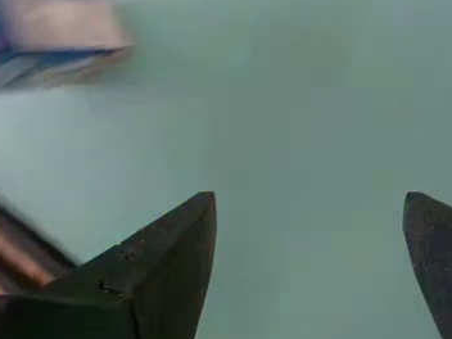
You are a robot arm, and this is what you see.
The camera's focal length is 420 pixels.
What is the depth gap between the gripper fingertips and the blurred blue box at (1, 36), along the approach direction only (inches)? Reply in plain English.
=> Counting only the direction the gripper points, the blurred blue box at (1, 36) is ahead of the jaw tips by 5.4 in.
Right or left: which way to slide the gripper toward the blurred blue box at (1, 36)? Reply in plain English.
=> For alignment with the blurred blue box at (1, 36), the direction of travel is left.
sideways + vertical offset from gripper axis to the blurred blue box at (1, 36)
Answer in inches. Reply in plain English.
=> The in-plane displacement from the gripper axis to the blurred blue box at (1, 36) amounts to 6.4 in to the left and 1.2 in up.
